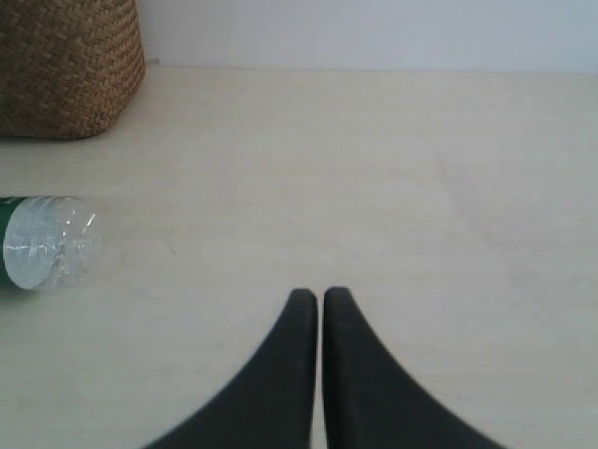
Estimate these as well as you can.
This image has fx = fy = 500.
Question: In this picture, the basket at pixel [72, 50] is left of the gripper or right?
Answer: Left

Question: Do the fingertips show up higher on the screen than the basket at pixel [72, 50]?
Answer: No

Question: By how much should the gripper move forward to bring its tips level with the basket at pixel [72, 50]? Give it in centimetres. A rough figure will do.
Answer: Approx. 37 cm

